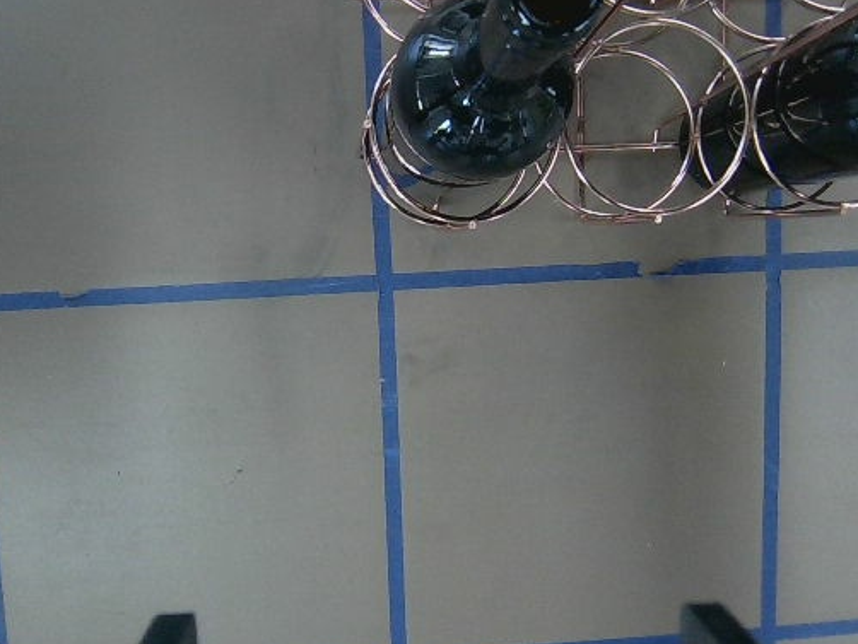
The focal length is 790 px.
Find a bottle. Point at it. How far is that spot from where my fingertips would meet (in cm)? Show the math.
Where the fingertips would meet: pixel (434, 626), depth ≈ 16.0 cm
Bottle: pixel (482, 69), depth ≈ 26.6 cm
Ahead = object depth - fingertip depth = 26.6 - 16.0 = 10.6 cm
Right of the fingertips ≈ 2.3 cm
Down from the fingertips ≈ -14.8 cm
Distance = √(ahead² + right² + down²) = √(10.6² + 2.3² + (-14.8)²) = 18.3 cm
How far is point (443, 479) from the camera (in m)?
0.485
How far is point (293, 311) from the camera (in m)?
0.469
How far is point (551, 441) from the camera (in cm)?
48.6
